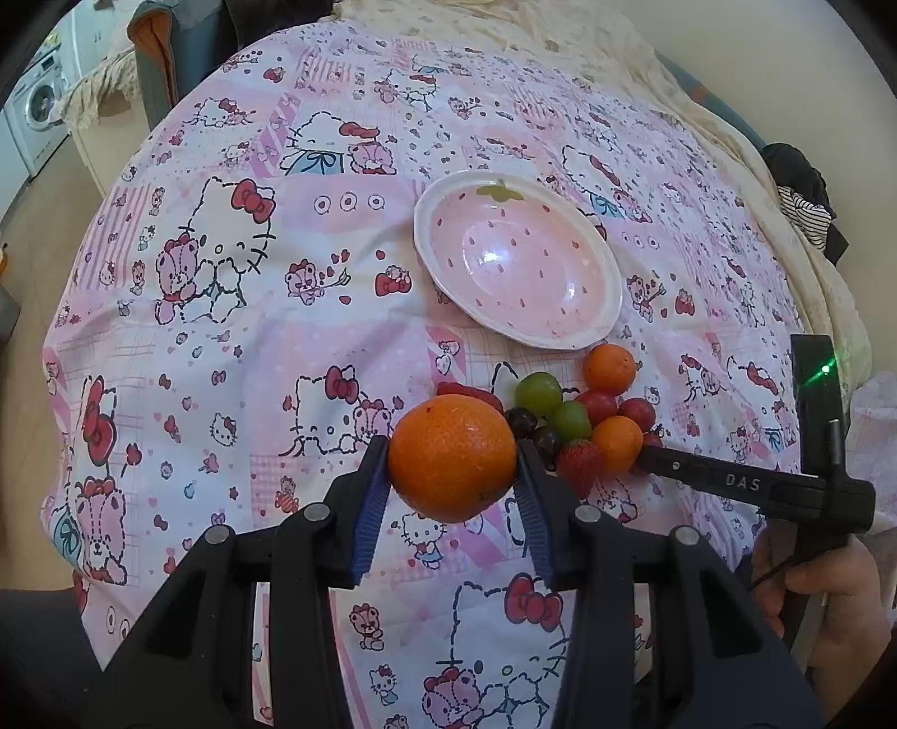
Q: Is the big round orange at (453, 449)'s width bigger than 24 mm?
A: yes
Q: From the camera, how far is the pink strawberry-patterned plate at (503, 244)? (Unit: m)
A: 0.307 m
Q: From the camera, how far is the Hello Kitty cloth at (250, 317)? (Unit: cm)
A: 19.3 cm
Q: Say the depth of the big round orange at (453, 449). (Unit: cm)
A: 9.3 cm
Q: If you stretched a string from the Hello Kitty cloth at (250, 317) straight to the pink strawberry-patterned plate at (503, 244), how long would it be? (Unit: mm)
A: 225 mm
